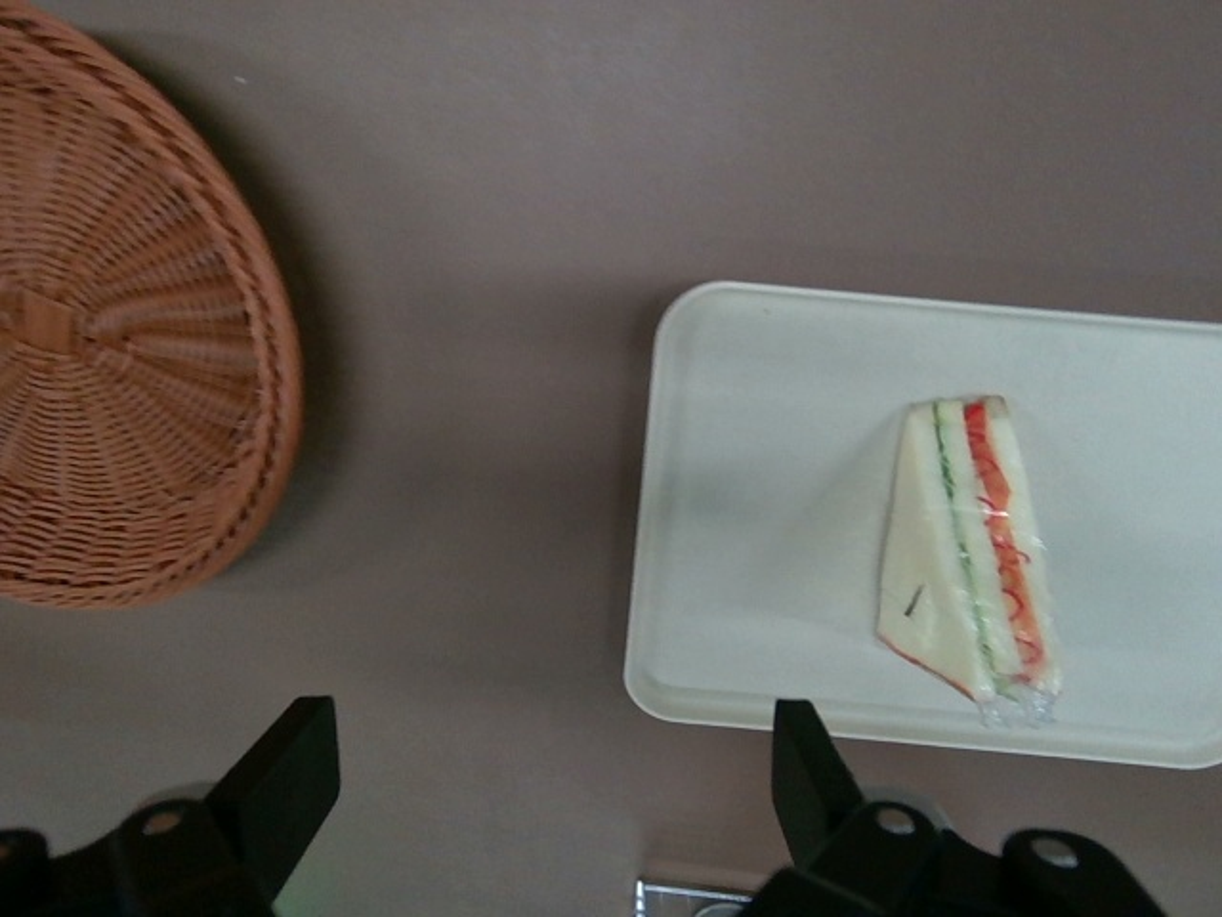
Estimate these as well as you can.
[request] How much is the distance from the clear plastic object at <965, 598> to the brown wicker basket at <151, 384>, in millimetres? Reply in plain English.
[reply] Around 419 mm, point to point.
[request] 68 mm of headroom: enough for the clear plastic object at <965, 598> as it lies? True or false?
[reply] False
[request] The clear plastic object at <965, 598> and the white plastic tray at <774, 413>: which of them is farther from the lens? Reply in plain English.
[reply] The white plastic tray is farther.
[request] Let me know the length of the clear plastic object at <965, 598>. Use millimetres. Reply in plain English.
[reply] I'd guess 149 mm.
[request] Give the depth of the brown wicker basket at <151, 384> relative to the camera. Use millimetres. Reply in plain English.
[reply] Around 388 mm.
